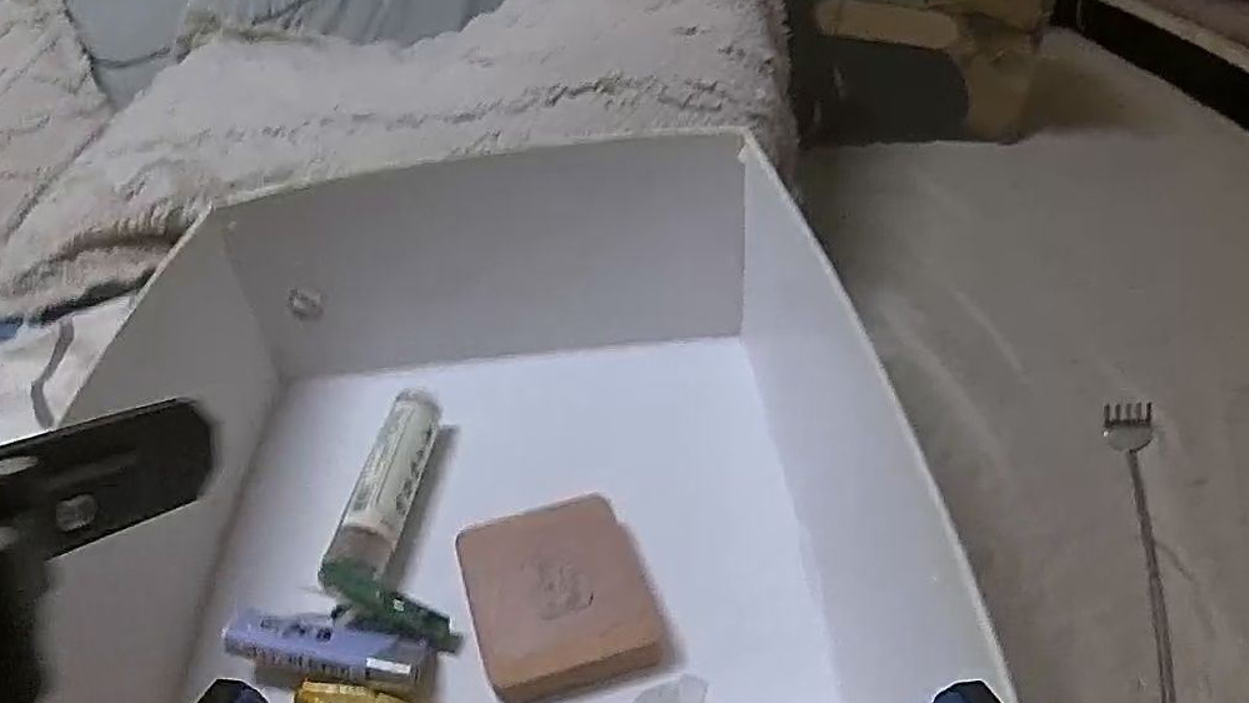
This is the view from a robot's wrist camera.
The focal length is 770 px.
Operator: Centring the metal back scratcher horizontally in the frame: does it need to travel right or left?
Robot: left
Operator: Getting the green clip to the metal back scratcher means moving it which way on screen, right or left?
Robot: right
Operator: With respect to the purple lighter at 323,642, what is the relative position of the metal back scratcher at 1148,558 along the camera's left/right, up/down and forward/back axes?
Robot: right: 35.2cm / up: 2.1cm / forward: 2.9cm
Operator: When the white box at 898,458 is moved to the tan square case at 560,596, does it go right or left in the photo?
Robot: left
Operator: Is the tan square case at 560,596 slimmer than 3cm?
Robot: no
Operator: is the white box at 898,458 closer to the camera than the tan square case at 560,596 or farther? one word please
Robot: closer
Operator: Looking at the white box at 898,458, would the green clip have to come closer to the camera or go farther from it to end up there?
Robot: closer
